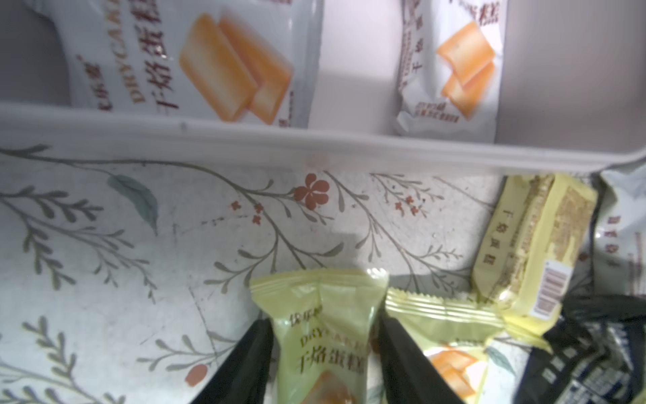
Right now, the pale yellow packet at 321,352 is 1.0cm from the gripper tips.
